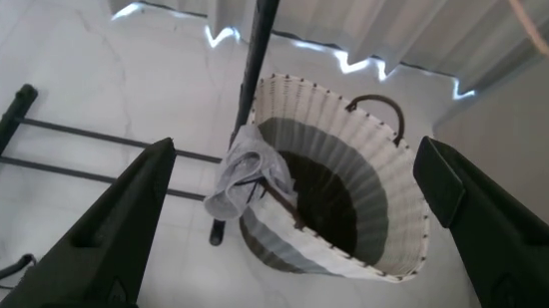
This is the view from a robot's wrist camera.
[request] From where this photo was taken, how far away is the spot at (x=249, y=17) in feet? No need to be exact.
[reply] about 4 ft
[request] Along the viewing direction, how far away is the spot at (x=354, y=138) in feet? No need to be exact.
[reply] about 3 ft
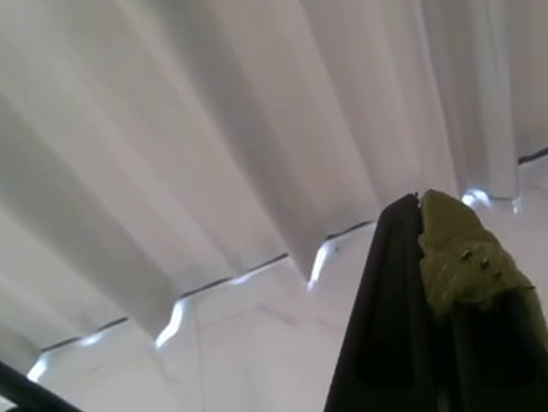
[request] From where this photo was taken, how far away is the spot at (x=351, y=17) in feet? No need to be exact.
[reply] about 3 ft
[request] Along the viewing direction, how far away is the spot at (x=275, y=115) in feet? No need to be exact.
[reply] about 4 ft
